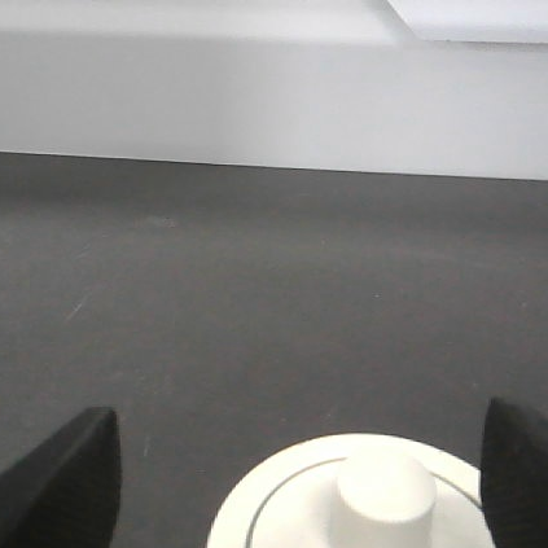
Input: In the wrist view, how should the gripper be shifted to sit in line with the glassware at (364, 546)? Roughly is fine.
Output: Right 1 cm, down 3 cm
